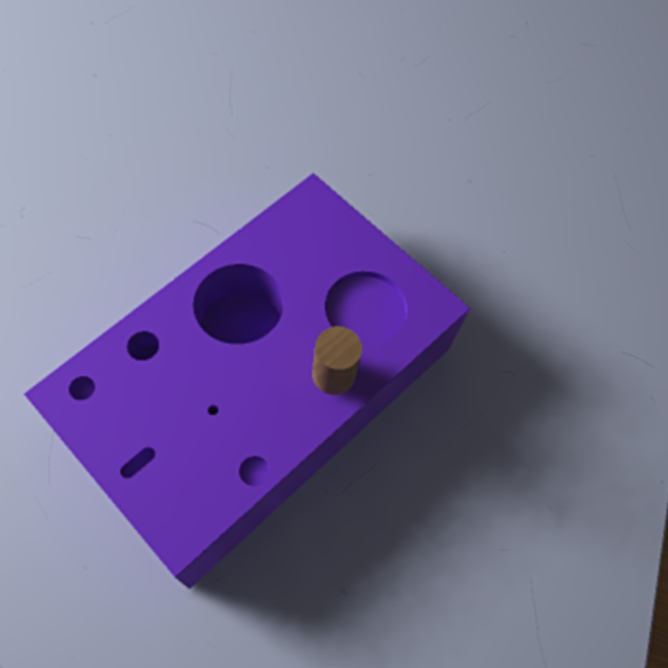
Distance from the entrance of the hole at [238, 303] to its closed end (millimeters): 36 millimetres
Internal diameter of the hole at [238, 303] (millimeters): 53 millimetres
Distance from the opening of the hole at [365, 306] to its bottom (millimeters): 6 millimetres
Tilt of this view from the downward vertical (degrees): 25°
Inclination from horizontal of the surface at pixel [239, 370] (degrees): 0°
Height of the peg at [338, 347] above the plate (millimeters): 37 millimetres
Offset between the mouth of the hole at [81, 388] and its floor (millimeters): 7 millimetres
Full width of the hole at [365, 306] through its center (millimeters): 48 millimetres
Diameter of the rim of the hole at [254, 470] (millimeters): 16 millimetres
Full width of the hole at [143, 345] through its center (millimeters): 18 millimetres
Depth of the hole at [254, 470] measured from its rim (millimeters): 5 millimetres
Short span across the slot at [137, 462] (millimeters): 8 millimetres
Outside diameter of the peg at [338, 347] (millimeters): 24 millimetres
